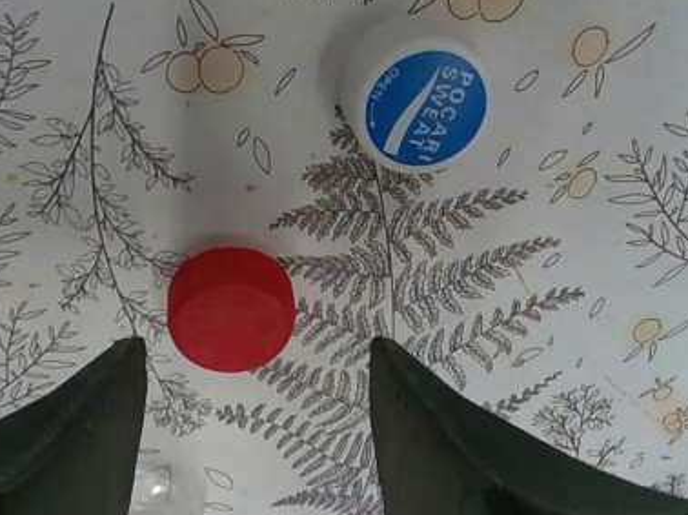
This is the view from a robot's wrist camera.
Which way should a virtual pan shift the view, right or left, so that the red cap near [232, 297] drifts toward the centre? Answer in JSON. Answer: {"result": "left"}
Would moving the red cap near [232, 297] rightward in the camera view bring it horizontally closer to the bottle near [414, 88]? Answer in JSON. Answer: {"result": "yes"}
